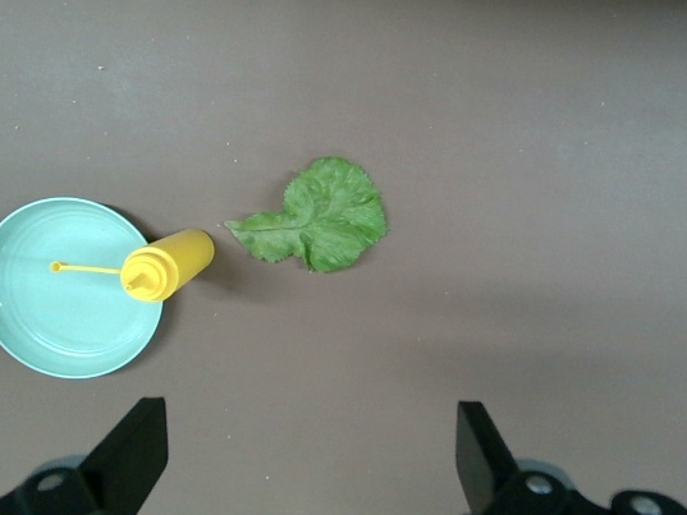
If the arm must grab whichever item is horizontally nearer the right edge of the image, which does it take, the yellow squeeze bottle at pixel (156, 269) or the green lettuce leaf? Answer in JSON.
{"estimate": "the green lettuce leaf"}
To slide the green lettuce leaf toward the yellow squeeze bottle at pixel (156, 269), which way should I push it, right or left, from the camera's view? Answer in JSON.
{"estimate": "left"}
